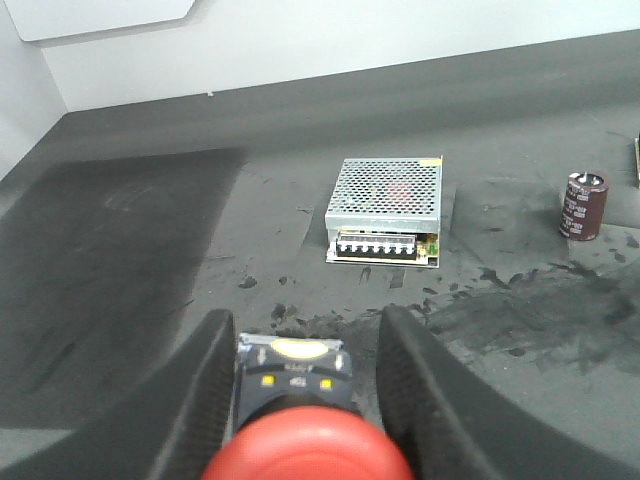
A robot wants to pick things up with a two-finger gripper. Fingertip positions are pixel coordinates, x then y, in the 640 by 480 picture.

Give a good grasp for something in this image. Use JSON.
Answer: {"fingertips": [[548, 206], [617, 217]]}

